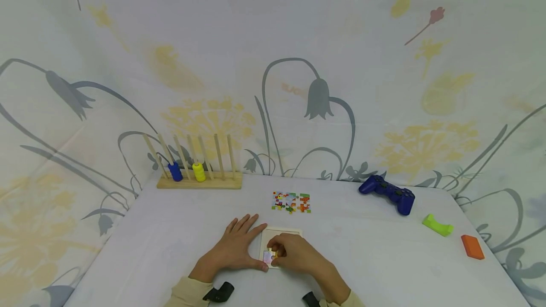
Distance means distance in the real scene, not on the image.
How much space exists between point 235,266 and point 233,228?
0.103 metres

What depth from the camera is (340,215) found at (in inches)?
23.67

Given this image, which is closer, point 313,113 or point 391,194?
point 313,113

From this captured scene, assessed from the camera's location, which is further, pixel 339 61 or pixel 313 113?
pixel 313 113

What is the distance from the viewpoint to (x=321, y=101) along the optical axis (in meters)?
0.458

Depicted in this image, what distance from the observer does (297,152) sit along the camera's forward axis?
60.3cm

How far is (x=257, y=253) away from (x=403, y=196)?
0.456 metres

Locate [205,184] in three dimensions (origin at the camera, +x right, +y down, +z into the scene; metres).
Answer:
(-0.209, 0.108, 0.661)

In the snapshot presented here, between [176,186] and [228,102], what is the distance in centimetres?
35.6

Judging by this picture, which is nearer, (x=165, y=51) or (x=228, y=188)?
(x=165, y=51)

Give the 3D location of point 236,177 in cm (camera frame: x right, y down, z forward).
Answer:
(-11.2, 8.6, 67.2)

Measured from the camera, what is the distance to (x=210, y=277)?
426 millimetres

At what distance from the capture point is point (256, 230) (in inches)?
21.52

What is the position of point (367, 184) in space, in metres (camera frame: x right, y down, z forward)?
(0.306, 0.109, 0.656)

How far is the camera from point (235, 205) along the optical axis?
62.0 cm

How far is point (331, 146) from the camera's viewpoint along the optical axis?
0.578 meters

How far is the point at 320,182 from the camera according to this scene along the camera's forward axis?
2.288 feet

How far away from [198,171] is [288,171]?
28.3 centimetres

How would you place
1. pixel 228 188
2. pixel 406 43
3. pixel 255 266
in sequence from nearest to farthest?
pixel 406 43, pixel 255 266, pixel 228 188

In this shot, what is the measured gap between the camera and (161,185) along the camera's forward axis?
0.648 m

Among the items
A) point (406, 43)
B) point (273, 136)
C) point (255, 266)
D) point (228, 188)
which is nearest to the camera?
point (406, 43)

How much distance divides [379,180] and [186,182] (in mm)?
612

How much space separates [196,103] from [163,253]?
41.3 centimetres
